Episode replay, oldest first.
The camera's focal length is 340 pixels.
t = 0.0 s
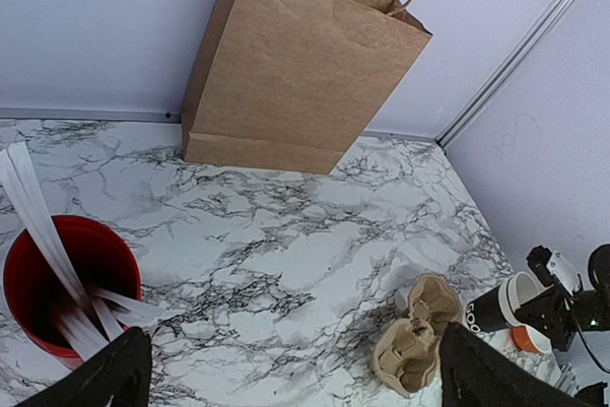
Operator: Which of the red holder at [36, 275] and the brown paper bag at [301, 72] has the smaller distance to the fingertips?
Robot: The red holder
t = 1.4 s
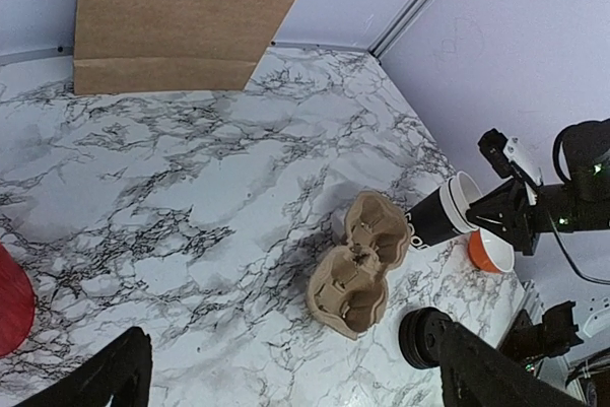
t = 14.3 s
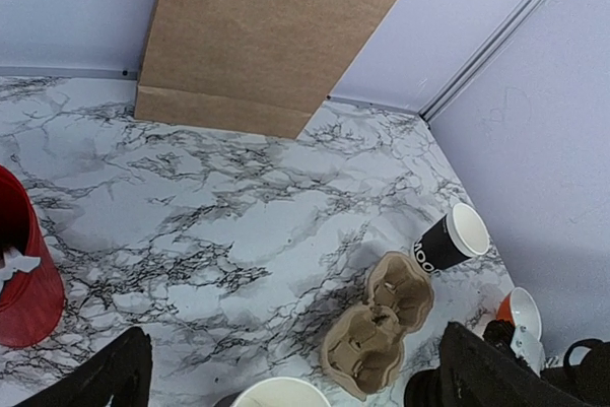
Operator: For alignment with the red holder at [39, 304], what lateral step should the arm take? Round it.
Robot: Left: 19 centimetres
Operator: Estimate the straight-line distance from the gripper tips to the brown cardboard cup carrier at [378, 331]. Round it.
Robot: Around 32 centimetres
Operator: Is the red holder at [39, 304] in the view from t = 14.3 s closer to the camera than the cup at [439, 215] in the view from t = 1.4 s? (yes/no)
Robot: Yes
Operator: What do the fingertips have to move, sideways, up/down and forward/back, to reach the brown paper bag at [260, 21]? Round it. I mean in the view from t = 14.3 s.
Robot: Left: 4 centimetres / up: 9 centimetres / forward: 33 centimetres
